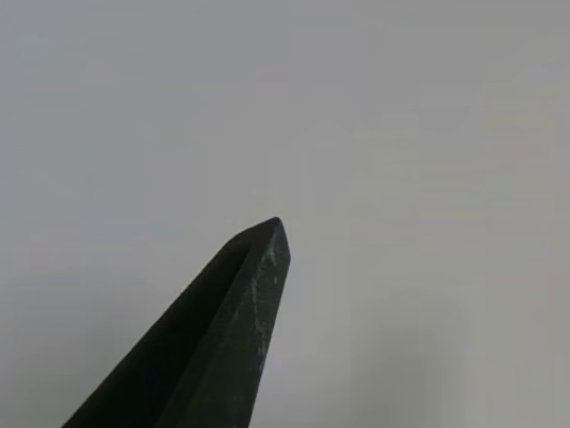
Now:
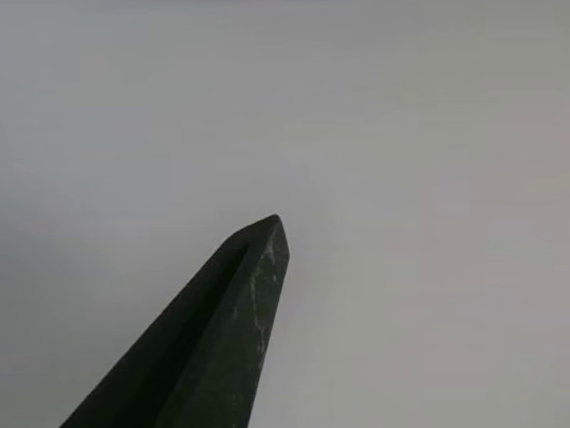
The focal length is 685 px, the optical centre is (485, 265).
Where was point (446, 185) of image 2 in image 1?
out of view
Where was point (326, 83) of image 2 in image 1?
out of view
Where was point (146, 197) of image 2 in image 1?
[358, 56]
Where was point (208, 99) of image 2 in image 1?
out of view
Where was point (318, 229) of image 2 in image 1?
[503, 92]
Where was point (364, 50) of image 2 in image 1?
out of view
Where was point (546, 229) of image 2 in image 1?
out of view
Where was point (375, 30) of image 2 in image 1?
out of view
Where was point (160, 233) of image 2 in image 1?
[366, 83]
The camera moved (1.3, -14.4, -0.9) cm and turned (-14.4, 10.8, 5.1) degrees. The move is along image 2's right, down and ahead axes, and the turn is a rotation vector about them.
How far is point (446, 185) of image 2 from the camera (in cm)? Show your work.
In image 1: out of view, so can't triangulate
Depth by eye ~ 31.8 cm
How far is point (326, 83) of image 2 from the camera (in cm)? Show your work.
In image 1: out of view, so can't triangulate
Depth by eye ~ 31.9 cm
